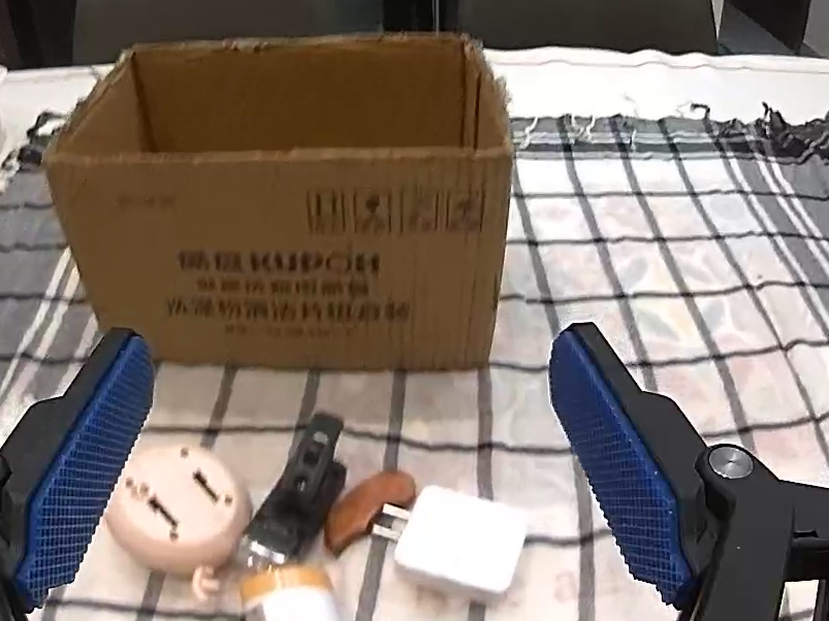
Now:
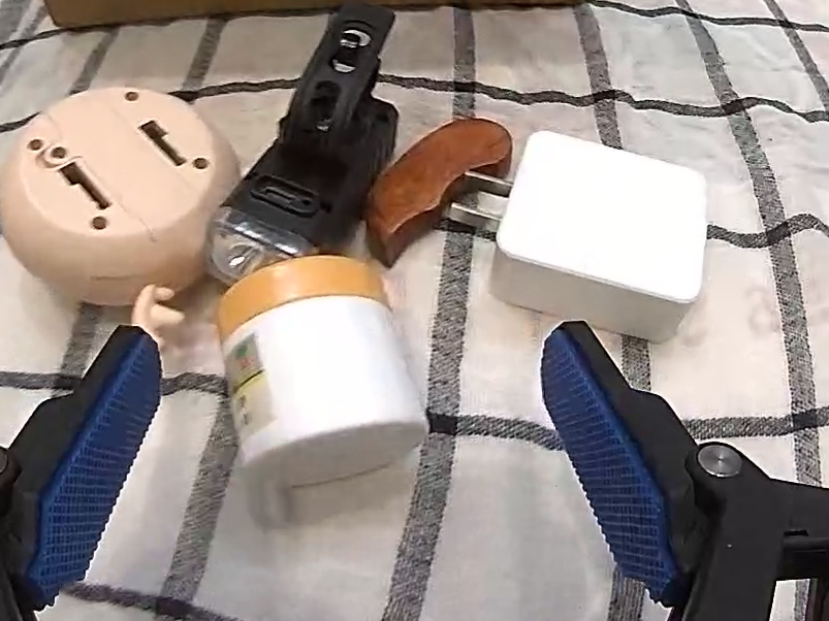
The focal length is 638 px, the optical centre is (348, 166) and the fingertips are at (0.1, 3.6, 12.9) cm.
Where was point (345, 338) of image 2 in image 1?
[308, 607]
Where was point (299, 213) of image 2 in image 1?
[286, 538]
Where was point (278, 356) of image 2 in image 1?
[273, 614]
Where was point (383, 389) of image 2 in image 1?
out of view
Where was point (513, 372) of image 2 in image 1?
[403, 619]
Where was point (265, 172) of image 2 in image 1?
[266, 514]
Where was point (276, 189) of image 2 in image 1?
[272, 523]
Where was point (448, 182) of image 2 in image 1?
[374, 511]
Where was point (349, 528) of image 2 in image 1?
out of view
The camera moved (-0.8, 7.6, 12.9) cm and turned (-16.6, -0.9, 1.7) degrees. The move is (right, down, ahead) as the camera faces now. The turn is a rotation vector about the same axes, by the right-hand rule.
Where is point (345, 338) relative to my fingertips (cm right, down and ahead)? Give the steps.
Same point in image 1: (308, 607)
Lens distortion: too large to triangulate
Depth by eye ≈ 12.2 cm
Right of the camera = (x − centre x) × depth / focal length = (345 − 348) × 12.2 / 638 = -0.1 cm
Down from the camera = (y − centre y) × depth / focal length = (338 − 166) × 12.2 / 638 = 3.3 cm
From the fingertips = (right, down, depth) − fingertips = (-0.1, 3.3, 12.2) − (0.1, 3.6, 12.9) = (-0.2, -0.3, -0.7) cm
Would the fingertips close on that exact spot? yes
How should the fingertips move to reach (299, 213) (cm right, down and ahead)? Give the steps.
Same point in image 1: (286, 538)
Lens distortion: too large to triangulate
Depth by eye ≈ 14.9 cm
Right of the camera = (x − centre x) × depth / focal length = (299 − 348) × 14.9 / 638 = -1.1 cm
Down from the camera = (y − centre y) × depth / focal length = (213 − 166) × 14.9 / 638 = 1.1 cm
From the fingertips = (right, down, depth) − fingertips = (-1.1, 1.1, 14.9) − (0.1, 3.6, 12.9) = (-1.2, -2.5, 2.0) cm
Would the fingertips close on that exact spot? no
